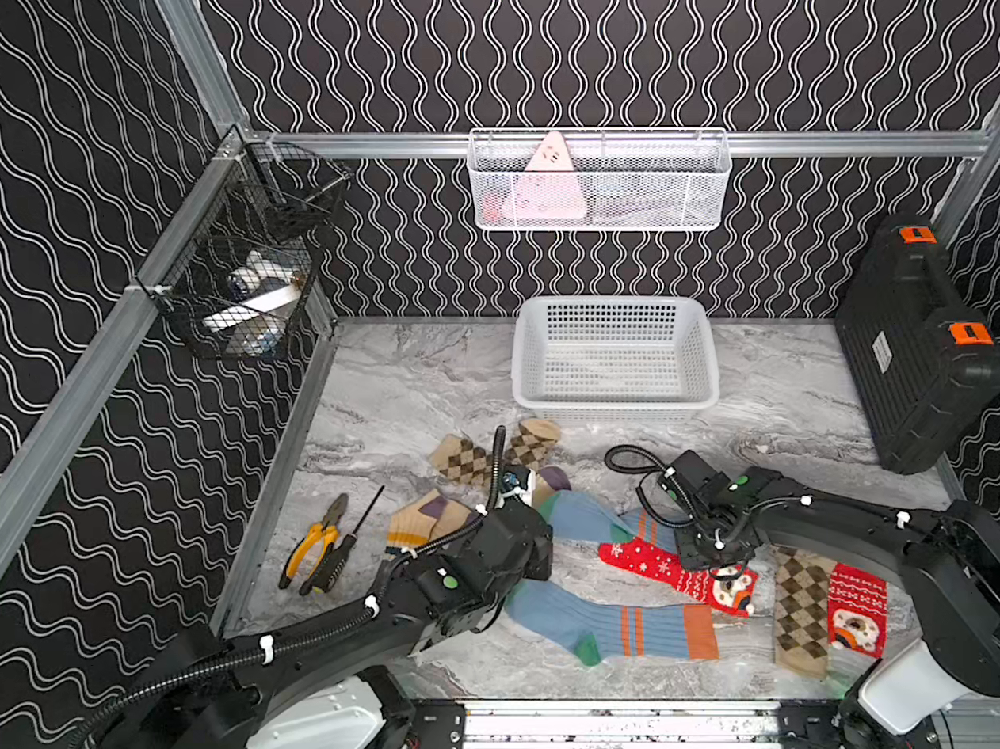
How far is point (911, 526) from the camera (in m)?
0.506
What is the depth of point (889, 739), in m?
0.642
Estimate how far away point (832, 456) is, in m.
1.031
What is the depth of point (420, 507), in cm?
94.3
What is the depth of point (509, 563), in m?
0.649
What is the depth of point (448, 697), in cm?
79.5
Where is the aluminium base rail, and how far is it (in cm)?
(453, 744), 74.7 cm
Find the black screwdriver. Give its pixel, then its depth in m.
(331, 568), 0.878 m
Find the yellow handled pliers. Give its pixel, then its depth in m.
(307, 558), 0.910 m
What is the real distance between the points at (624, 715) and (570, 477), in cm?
36.3
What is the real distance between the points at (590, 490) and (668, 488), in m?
0.259
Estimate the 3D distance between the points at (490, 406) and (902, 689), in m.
0.747
